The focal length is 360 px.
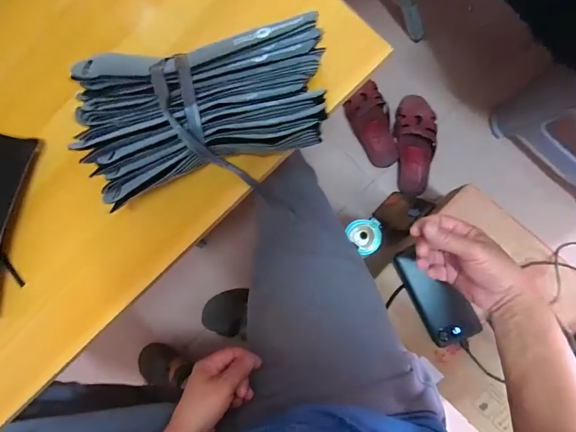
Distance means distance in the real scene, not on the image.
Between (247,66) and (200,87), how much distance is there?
41 millimetres

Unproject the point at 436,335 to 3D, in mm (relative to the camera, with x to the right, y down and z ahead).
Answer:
(225, 182, 552)

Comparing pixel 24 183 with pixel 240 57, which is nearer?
pixel 240 57

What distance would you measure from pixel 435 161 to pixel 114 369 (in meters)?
0.87

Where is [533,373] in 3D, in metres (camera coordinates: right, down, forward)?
(0.239, 0.153, 0.356)

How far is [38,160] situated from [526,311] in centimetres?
53.9

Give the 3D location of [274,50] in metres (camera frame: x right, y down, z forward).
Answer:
(-0.010, -0.129, 0.285)

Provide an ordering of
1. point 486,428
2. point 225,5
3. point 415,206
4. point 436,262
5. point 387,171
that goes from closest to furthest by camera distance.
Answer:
point 225,5 → point 436,262 → point 486,428 → point 415,206 → point 387,171

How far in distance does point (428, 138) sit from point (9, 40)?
71.7 cm

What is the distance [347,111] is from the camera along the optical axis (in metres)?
0.83

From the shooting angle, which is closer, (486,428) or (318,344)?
(318,344)

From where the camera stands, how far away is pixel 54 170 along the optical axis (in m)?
0.39

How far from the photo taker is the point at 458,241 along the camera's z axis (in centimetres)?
41.5

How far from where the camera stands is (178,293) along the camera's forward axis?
85.8cm

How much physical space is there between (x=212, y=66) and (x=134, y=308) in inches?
26.12

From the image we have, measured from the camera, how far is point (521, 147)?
75.9 centimetres

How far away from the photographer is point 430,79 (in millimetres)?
856

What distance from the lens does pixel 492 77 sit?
0.74 m

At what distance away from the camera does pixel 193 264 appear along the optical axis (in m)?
0.87

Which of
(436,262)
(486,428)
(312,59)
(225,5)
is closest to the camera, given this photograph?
(312,59)

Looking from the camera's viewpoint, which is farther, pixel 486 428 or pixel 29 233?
pixel 486 428

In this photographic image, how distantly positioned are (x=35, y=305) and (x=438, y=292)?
21.14 inches

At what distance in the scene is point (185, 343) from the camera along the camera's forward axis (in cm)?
88.4
